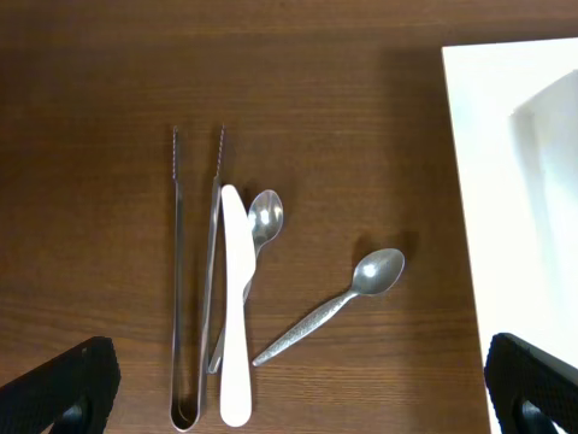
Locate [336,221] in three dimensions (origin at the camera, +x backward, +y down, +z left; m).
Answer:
(-0.304, 0.003, -0.037)

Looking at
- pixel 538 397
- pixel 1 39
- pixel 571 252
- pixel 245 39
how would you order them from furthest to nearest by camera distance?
pixel 1 39 → pixel 245 39 → pixel 571 252 → pixel 538 397

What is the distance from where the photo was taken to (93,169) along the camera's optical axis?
0.34 metres

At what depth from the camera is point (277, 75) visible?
34.1cm

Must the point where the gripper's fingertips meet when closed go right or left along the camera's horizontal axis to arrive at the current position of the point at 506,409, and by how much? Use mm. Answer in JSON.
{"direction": "right", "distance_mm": 46}

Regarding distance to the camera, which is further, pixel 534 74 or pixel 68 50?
pixel 68 50

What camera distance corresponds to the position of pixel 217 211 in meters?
0.32

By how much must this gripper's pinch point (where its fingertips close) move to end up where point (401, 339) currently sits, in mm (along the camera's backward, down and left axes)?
(-183, 54, -78)

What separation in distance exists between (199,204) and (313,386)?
16.5 centimetres

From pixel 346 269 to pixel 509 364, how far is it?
21.1 cm

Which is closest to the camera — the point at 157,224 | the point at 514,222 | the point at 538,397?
the point at 538,397

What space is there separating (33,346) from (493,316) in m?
0.33

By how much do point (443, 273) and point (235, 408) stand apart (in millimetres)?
180

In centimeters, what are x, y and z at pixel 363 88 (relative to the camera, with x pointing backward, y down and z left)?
(-32.8, -10.8, -6.3)

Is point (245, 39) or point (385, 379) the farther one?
point (245, 39)

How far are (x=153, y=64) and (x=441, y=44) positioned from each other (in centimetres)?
25.5

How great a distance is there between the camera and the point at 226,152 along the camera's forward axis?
32.9 cm

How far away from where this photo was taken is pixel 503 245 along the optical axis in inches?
11.18

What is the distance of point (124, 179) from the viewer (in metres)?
0.33

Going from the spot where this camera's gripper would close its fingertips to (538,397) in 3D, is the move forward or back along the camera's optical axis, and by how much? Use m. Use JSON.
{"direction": "back", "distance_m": 0.021}

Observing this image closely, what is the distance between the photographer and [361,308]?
0.29 meters

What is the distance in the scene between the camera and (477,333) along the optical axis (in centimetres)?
27.3

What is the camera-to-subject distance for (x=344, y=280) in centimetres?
29.2

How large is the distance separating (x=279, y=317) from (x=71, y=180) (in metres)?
0.21

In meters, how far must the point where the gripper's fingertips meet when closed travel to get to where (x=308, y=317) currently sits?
0.20

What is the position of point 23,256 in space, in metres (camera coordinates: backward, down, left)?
(-0.327, 0.032, 0.218)

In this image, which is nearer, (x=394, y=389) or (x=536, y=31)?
(x=394, y=389)
